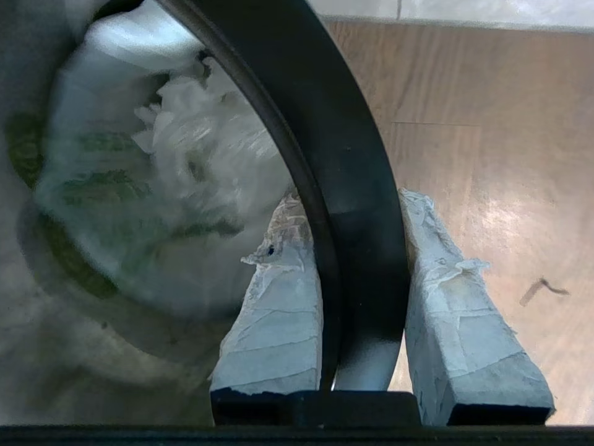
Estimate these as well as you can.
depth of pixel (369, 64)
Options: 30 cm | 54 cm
54 cm
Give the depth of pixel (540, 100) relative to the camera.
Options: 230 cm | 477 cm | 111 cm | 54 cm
54 cm
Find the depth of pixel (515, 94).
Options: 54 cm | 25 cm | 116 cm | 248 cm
54 cm
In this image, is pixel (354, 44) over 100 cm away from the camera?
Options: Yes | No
No
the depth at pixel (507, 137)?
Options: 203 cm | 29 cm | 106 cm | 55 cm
55 cm
